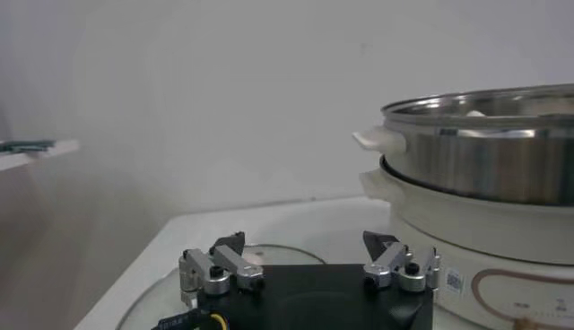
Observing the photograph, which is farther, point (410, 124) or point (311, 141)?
point (311, 141)

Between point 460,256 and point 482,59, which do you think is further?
point 482,59

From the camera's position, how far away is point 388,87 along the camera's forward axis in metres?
0.617

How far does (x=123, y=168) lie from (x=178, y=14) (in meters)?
0.350

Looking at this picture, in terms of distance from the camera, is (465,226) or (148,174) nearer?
(465,226)

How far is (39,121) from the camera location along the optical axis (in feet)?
2.066

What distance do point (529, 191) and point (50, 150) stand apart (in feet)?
2.048

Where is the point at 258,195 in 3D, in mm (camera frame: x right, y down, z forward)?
(-72, 62, 678)

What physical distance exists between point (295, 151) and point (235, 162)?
0.136 meters

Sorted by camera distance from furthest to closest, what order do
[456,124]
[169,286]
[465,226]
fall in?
[169,286] → [465,226] → [456,124]

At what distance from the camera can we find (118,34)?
58.4 cm

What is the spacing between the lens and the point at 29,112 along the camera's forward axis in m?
0.624

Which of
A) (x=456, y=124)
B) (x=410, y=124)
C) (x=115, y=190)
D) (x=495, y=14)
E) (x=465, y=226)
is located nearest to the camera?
(x=456, y=124)

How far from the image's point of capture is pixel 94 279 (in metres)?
0.737

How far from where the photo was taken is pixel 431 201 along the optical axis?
30.0cm

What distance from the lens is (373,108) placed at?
629 millimetres

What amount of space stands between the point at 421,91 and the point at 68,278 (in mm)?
952

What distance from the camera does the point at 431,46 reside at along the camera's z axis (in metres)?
0.595

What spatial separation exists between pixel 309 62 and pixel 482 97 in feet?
1.036

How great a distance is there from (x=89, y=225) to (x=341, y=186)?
60.5cm

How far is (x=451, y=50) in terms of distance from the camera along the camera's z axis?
598 mm

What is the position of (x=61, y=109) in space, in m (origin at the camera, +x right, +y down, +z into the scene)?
(-0.488, -0.124, 0.623)

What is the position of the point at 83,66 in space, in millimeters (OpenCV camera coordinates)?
(-424, -208, 600)
